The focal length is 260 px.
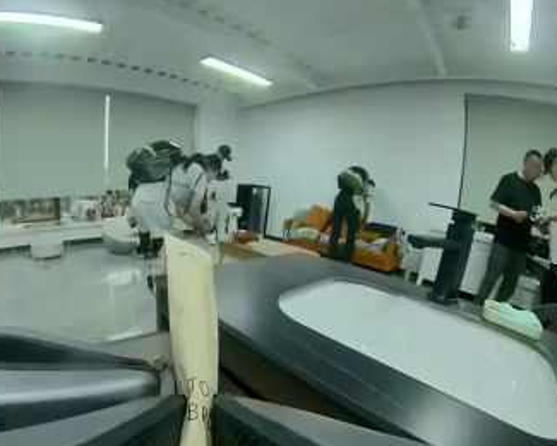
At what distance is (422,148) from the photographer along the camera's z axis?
140.30 inches

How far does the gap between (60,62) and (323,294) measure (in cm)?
461.6

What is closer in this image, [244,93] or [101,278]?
[101,278]

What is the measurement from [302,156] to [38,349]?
4717 millimetres

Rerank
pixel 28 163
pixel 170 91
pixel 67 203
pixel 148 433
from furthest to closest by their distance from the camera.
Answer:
pixel 170 91
pixel 67 203
pixel 28 163
pixel 148 433

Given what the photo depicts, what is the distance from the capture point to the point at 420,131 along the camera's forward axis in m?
3.55

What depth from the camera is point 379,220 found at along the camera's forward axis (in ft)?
12.84

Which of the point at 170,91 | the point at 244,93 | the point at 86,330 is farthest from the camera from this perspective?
the point at 244,93

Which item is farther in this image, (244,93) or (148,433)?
(244,93)

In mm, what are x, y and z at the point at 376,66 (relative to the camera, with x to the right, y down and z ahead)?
(1460, -2211, 3592)

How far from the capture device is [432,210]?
3.51 m

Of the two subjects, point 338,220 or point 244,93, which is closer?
point 338,220

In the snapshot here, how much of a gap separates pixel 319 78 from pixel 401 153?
1.72m

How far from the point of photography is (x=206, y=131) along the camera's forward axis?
481.7 centimetres

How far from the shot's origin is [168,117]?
427.8cm

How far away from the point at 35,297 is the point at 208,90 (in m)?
4.57

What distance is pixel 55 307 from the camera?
4.818 feet

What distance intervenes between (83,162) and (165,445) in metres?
4.49

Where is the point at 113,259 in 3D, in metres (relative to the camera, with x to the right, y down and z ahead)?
(-2.038, 0.416, 2.767)

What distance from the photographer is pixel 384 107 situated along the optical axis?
3803 millimetres

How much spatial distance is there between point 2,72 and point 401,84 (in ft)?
18.19

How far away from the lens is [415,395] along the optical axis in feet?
0.71

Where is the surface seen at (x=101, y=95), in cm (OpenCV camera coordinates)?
(-260.4, -217.2, 334.4)
